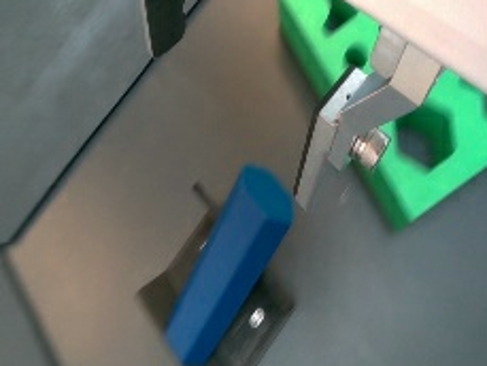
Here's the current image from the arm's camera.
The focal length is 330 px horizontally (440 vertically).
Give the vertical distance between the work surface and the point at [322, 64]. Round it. 5 cm
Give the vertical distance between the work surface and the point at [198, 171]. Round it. 0 cm
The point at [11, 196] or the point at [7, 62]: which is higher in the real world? the point at [7, 62]
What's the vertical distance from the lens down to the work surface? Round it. 36 cm
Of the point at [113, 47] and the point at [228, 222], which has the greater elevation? the point at [228, 222]
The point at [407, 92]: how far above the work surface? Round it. 27 cm
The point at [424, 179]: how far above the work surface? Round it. 5 cm
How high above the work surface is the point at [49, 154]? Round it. 2 cm
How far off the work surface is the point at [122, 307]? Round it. 0 cm
